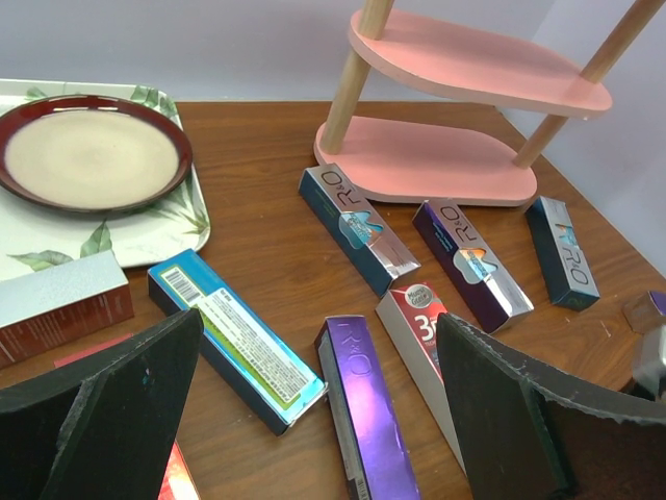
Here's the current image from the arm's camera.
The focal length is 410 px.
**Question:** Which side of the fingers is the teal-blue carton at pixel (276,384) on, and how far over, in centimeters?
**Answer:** Left: 4.4 cm

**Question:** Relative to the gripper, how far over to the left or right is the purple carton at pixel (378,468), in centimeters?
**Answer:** Right: 3.8 cm

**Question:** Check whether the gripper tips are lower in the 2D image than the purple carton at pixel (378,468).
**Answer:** No

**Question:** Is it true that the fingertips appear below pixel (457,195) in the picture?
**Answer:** Yes

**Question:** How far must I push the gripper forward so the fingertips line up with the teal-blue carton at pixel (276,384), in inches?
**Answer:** Roughly 2.5 in

